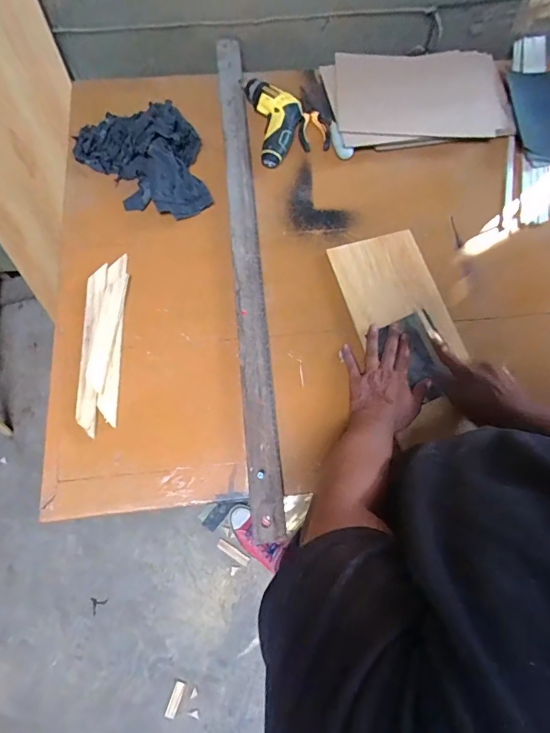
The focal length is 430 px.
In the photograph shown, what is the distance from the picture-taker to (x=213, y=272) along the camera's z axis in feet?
2.357

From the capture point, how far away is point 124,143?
2.523 feet

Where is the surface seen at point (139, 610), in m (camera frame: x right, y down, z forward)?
(-0.399, 0.717, 1.262)

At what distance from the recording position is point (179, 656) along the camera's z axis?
4.018ft

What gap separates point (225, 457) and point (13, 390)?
1.152m

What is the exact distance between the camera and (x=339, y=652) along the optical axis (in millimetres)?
175

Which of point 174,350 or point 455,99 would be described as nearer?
point 174,350

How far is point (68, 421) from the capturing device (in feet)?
2.130

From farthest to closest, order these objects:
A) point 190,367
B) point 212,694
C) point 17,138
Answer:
point 212,694 > point 17,138 > point 190,367

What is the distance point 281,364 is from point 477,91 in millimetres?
666

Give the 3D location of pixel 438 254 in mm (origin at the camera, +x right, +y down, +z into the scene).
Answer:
(283, -193, 741)

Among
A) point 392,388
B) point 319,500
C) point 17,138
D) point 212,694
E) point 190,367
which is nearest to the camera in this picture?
point 319,500

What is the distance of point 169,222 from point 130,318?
18.7 cm

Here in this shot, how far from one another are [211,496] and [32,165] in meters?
0.941

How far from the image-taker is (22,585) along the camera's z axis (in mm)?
1266

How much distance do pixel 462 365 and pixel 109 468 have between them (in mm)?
540

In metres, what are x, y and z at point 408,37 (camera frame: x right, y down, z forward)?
(0.273, -0.673, 0.879)

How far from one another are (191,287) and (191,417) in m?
0.215

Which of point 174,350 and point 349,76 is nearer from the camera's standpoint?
point 174,350

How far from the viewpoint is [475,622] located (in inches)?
6.44

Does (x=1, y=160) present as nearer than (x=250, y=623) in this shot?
Yes

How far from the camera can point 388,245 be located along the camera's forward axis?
735mm

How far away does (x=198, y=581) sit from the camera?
1297mm
